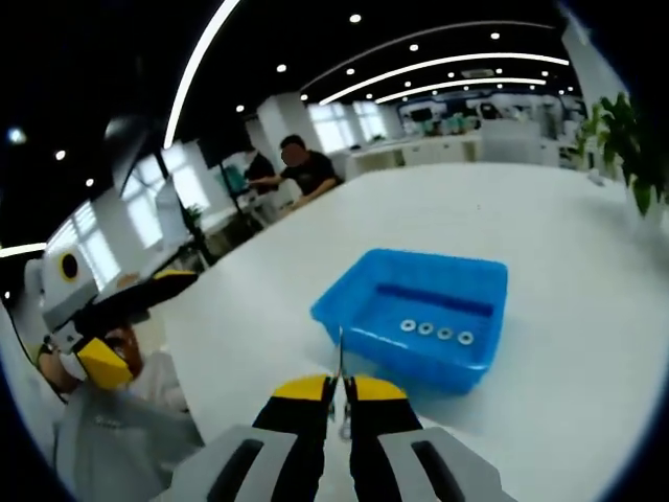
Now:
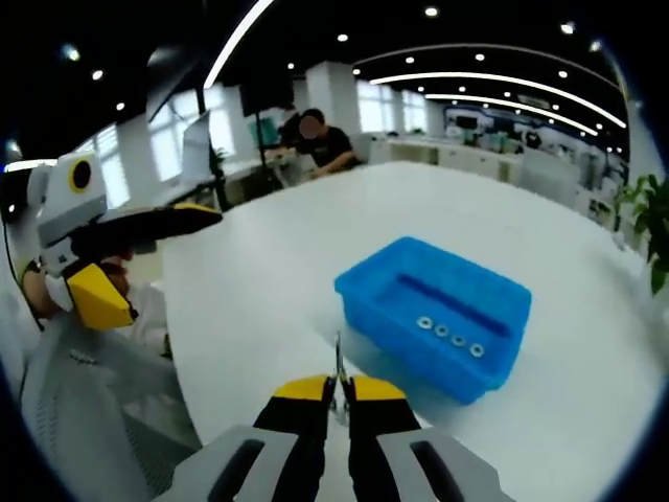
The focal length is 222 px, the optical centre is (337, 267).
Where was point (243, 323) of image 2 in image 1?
[244, 367]
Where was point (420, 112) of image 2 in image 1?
[375, 118]
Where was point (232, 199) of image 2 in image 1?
[217, 251]
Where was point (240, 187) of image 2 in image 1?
[223, 237]
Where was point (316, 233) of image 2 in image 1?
[295, 267]
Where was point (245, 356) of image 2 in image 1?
[250, 395]
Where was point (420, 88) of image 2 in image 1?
[368, 95]
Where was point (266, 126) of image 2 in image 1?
[231, 173]
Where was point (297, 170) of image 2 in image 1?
[272, 209]
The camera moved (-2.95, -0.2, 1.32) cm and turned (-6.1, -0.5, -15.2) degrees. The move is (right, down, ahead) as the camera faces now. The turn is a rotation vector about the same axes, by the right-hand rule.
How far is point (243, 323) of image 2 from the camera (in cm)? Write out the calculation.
Same point in image 1: (244, 367)
Lens distortion: too large to triangulate
Estimated depth ≈ 24.4 cm
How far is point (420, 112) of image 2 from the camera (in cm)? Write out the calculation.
Same point in image 1: (375, 118)
Lens distortion: too large to triangulate
Estimated depth ≈ 458.7 cm
